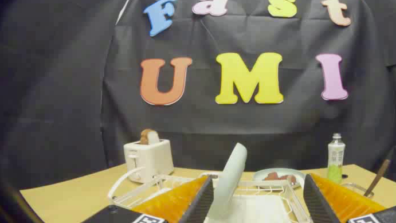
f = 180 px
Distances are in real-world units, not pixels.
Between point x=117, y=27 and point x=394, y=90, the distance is 72.3 inches.
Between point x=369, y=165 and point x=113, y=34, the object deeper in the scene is point x=113, y=34.
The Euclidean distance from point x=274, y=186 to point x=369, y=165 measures 29.1 inches.
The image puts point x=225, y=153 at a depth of 35.8 inches.
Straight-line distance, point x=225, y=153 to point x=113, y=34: 43.3 inches.
